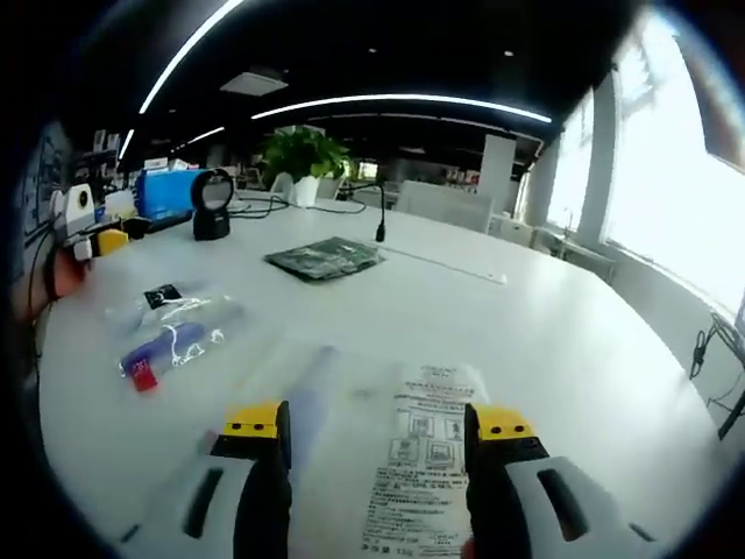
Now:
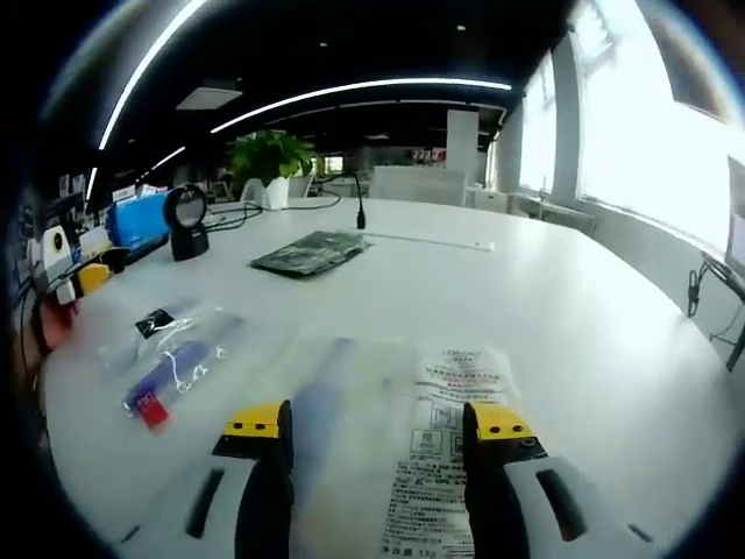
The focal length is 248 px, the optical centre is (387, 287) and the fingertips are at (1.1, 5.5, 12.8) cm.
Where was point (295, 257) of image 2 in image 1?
[307, 260]
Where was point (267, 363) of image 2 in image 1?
[260, 357]
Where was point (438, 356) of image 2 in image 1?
[416, 370]
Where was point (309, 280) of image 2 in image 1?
[317, 284]
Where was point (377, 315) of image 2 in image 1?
[374, 330]
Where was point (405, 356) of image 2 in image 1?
[387, 369]
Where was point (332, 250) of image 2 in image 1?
[345, 259]
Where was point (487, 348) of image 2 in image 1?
[464, 367]
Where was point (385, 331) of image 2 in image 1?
[378, 347]
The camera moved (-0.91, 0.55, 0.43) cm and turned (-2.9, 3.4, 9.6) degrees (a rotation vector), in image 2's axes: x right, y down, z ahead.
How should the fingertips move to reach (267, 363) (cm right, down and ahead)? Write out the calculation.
In image 1: (260, 357)
Lens distortion: large, but it mostly cancels out here
Without the rotation = (260, 357) rotated by (2.9, -3.4, -9.6) degrees = (256, 367)
Shift in x = 256 − 267 = -11 px
Pixels from centre = 256 − 387 = -131 px
Depth = (focal length × move right − pixels from centre × move ahead) / shift = (248 × (-0.91) − (-131) × 0.43) / (-11) = (-225.68 − (-56.33)) / (-11) = -169.35 / (-11) = 15.4 cm
Right of the camera ≈ -8.5 cm
Down from the camera ≈ 5.4 cm
From the fingertips = (right, down, depth) − fingertips = (-8.5, 5.4, 15.4) − (1.1, 5.5, 12.8) = (-9.6, -0.1, 2.6) cm
Would closing now pinch that exact spot? no
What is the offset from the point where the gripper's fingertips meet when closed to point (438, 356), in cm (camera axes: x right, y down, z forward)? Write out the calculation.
In image 1: (416, 370)
Lens distortion: too large to triangulate
Depth ≈ 16.7 cm
Right of the camera ≈ 3.5 cm
Down from the camera ≈ 4.9 cm
From the fingertips = (right, down, depth) − fingertips = (3.5, 4.9, 16.7) − (1.1, 5.5, 12.8) = (2.4, -0.6, 3.9) cm
Would closing now pinch that exact spot? no
